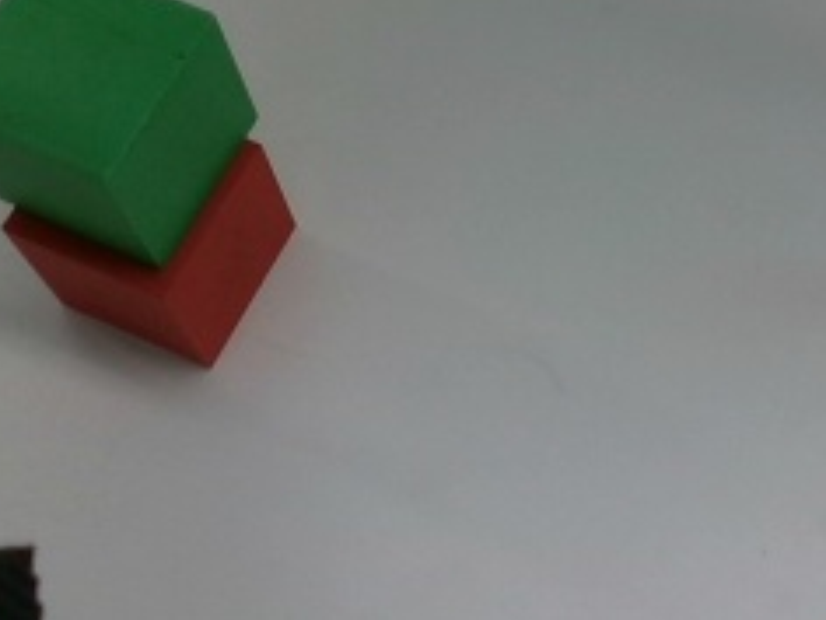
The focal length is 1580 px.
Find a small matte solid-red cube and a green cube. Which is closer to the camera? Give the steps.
Small matte solid-red cube: at (176, 302), depth: about 41.7 cm
Green cube: at (89, 103), depth: about 37.9 cm
Compare the depths: 37.9 < 41.7
Closer to the camera: green cube
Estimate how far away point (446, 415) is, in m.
0.44
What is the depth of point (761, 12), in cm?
49.4
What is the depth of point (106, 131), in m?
0.38
